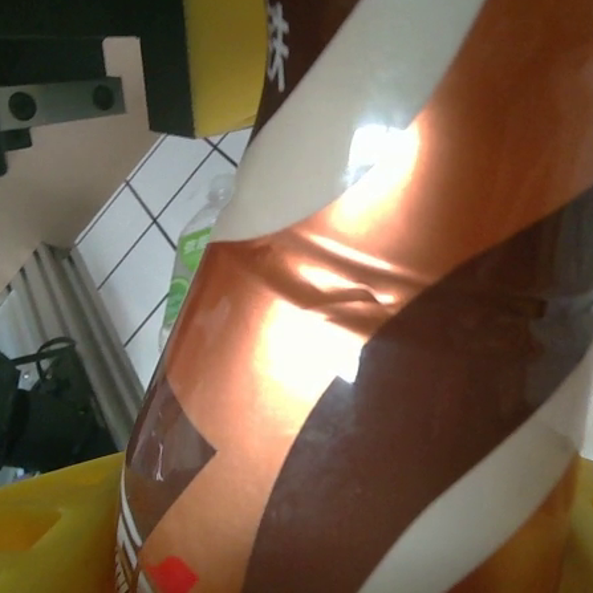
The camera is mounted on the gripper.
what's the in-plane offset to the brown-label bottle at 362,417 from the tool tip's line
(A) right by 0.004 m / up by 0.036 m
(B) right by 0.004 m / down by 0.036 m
(A) right by 0.004 m / up by 0.036 m
